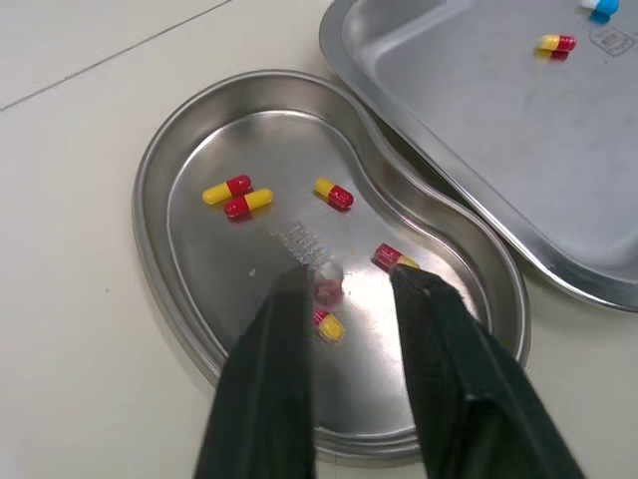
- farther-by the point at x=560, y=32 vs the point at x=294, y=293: 14.8 cm
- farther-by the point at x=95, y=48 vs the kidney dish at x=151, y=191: 6.3 cm
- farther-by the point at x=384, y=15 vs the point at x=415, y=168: 5.3 cm
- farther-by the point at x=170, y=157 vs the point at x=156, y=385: 3.1 cm
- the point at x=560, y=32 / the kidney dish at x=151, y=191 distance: 24.3 cm
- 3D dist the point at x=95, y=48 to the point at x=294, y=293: 23.4 cm
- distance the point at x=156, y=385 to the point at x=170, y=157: 9.7 cm
